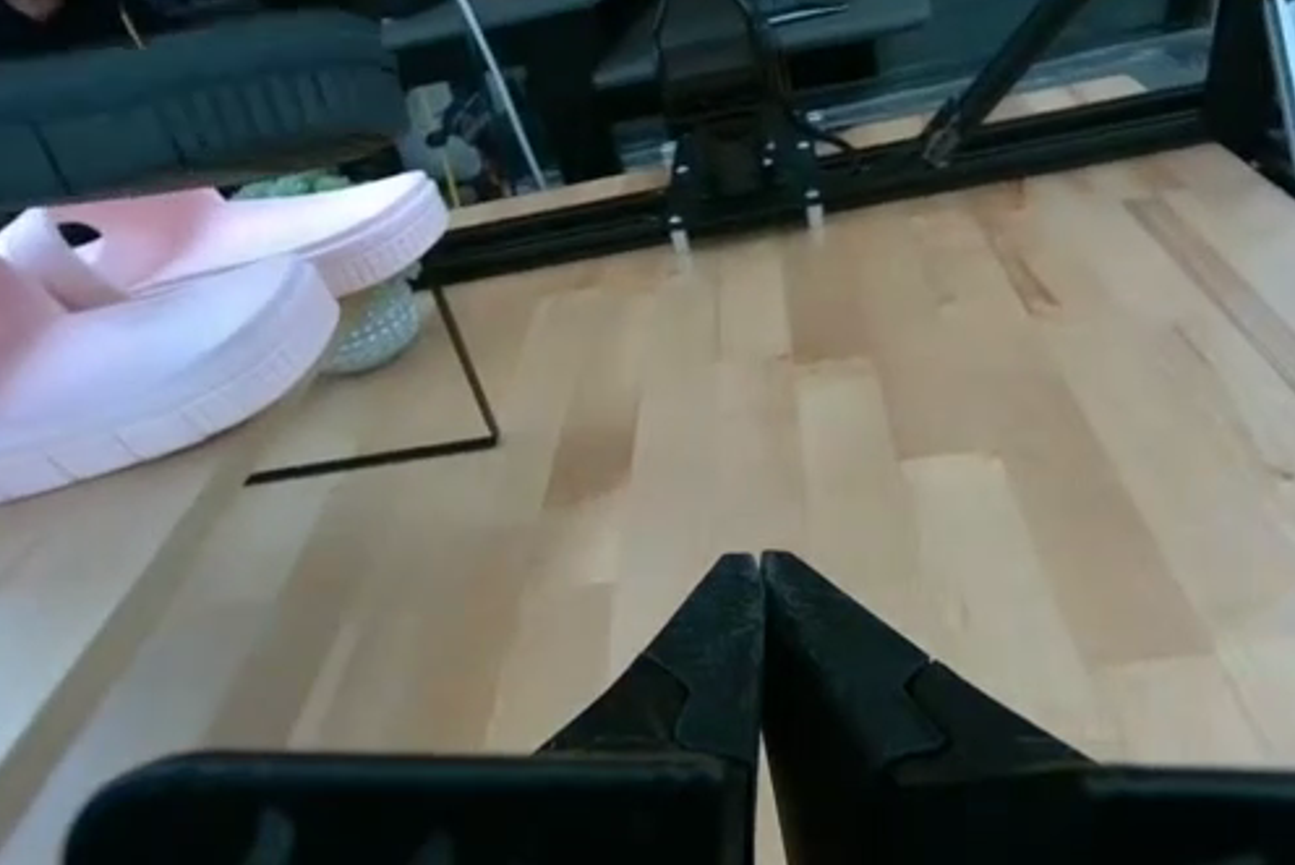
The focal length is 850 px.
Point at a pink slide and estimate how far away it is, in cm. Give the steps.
Location: (364, 228)
Edges: (15, 261), (445, 229)
Span in pixels = sqrt((445 - 15)^2 + (261 - 229)^2) = 431 px
Physical span: about 16.8 cm
Depth = focal length * physical span / span in pixels = 850 * 16.8 / 431 = 33.1 cm
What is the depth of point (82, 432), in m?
0.274
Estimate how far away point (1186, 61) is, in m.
0.662
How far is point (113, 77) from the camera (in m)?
0.169
